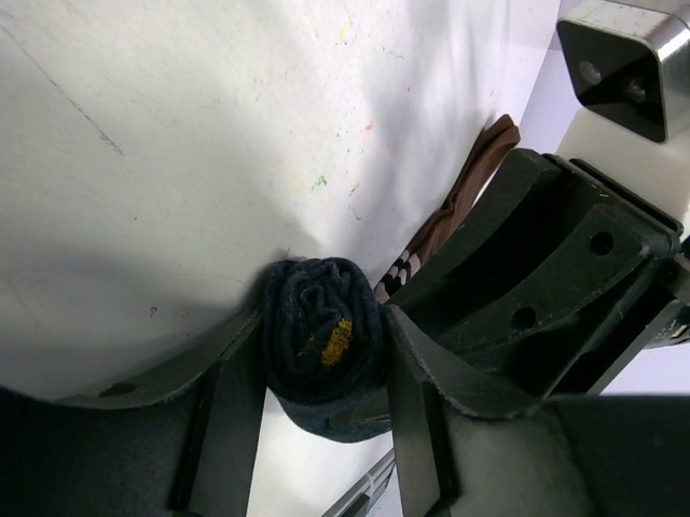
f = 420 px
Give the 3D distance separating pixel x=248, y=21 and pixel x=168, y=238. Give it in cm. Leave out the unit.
5.6

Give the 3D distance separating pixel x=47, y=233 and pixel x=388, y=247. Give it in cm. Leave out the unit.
20.3

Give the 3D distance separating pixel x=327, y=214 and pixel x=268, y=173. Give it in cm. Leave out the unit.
4.8

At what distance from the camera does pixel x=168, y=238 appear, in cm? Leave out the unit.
10.1

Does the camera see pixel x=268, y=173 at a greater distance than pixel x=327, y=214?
no

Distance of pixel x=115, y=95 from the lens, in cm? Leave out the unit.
7.8

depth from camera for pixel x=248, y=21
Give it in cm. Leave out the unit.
10.0

